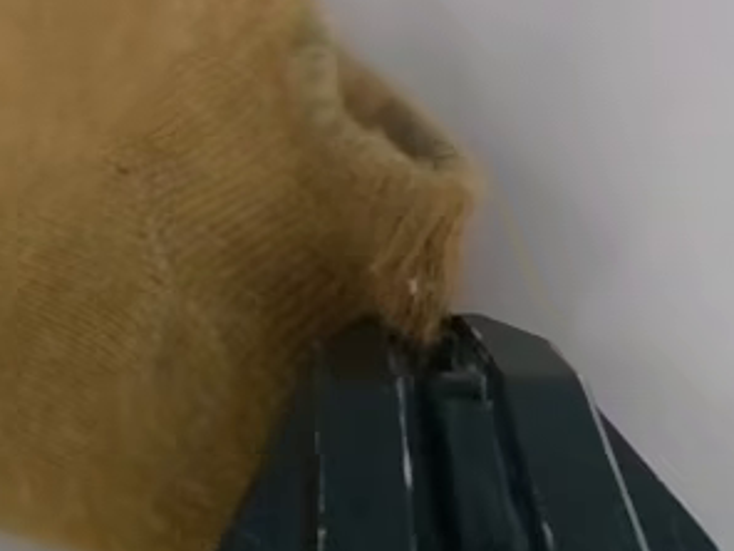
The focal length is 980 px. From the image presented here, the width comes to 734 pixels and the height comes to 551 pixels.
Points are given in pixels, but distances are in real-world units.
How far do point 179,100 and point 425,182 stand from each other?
0.092ft

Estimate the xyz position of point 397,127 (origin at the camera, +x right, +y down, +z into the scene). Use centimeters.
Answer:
(0.3, -1.6, 10.3)

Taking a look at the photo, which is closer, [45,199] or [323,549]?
[323,549]

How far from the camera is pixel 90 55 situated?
0.339 ft

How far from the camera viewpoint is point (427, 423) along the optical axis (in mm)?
73

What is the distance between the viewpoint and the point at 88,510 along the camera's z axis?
92 mm

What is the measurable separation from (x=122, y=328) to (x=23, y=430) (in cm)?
1.4

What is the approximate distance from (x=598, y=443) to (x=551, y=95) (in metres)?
0.054

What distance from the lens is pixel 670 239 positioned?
0.108 metres

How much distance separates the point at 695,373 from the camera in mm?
103

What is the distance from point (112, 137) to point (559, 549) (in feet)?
0.209

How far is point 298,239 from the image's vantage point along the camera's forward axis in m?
0.097

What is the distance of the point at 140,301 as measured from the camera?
9.7cm

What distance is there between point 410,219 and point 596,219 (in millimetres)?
24

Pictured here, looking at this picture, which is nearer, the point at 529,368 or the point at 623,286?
the point at 529,368

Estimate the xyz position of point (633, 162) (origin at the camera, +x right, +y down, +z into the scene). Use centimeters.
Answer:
(3.0, -1.3, 11.1)

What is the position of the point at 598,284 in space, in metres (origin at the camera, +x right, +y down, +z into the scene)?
(0.024, 0.001, 0.103)

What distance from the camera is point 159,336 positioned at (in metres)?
0.096

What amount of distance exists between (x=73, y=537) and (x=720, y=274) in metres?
0.073

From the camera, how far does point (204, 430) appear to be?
0.306 feet
